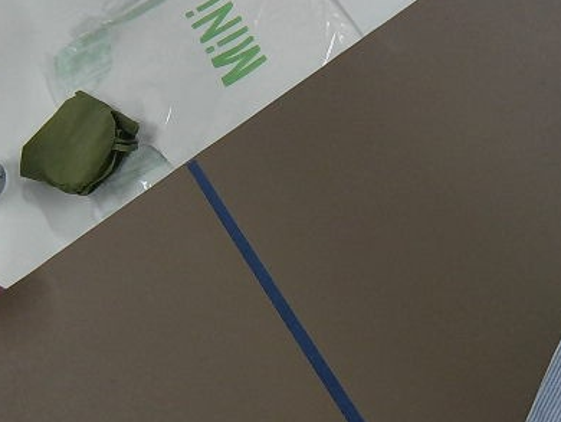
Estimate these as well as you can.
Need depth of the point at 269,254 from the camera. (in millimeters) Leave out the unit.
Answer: 554
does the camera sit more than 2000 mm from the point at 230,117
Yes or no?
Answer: No
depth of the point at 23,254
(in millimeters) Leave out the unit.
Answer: 784
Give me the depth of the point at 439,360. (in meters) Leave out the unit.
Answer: 0.458
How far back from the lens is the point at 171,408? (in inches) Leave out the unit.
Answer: 20.3
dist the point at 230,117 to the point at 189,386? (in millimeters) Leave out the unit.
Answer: 359
